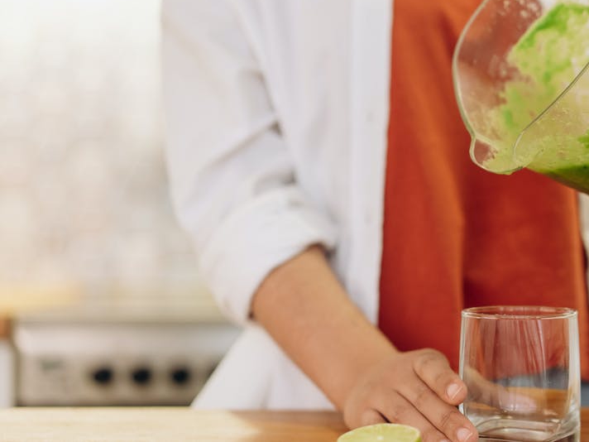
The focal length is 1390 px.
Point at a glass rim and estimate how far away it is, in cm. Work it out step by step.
Pixel: (518, 312)
Edges: (462, 312), (577, 313)
Size in the image = √((577 − 462)² + (313 − 312)²) = 115 px
True size ≈ 7.8 cm
Depth = focal length × true size ÷ size in the image = 1390 × 7.8 ÷ 115 = 94.3 cm
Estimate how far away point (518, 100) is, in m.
1.005
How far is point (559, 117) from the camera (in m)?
0.900
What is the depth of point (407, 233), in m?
1.232
